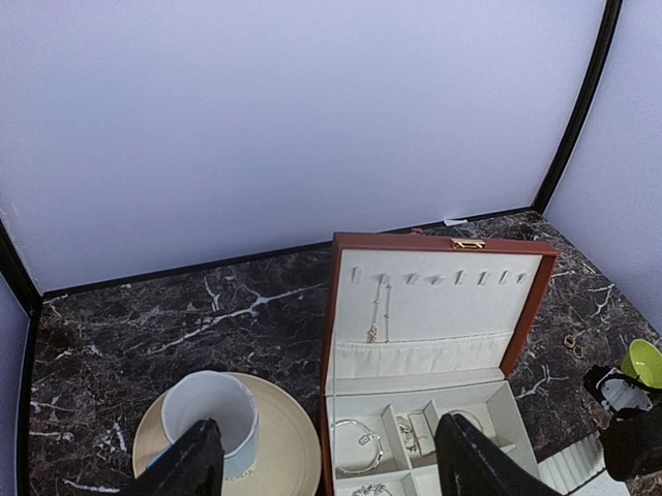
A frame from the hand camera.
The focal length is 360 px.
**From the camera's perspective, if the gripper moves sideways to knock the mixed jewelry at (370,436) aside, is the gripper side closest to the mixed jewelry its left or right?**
Right

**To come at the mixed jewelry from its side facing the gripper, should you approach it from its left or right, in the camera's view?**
Left

